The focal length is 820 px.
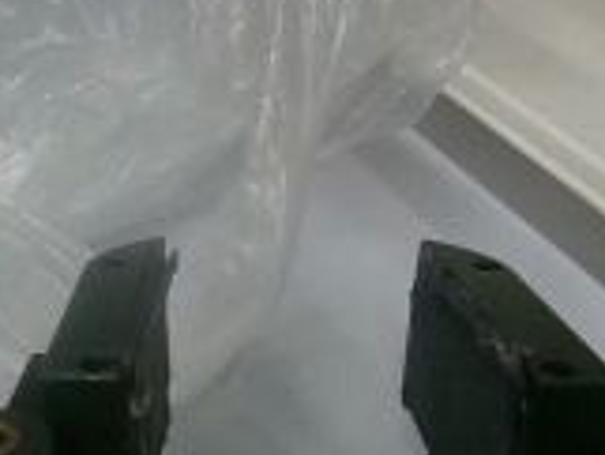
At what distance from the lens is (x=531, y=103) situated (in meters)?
0.198

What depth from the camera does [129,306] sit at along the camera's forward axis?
0.272 ft

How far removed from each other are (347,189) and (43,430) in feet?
0.382

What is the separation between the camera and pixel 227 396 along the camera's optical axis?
137 mm

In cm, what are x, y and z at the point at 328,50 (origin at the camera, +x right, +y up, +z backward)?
(0.4, 3.2, -15.3)

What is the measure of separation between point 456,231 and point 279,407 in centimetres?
5.5

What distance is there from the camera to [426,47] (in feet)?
0.540

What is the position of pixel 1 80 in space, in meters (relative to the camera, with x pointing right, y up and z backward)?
(-0.060, 0.029, -0.158)

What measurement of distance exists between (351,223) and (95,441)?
105 millimetres

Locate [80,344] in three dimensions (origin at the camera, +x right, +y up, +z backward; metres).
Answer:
(-0.021, -0.011, -0.075)

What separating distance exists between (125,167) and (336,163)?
53 millimetres

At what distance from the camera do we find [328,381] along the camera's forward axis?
14.3cm

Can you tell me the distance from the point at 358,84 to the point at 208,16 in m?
0.031

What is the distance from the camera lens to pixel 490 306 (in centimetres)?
8.6

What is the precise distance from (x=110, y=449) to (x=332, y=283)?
0.298ft

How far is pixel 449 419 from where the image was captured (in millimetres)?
91

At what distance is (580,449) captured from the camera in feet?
0.245

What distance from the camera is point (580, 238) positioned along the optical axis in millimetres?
165
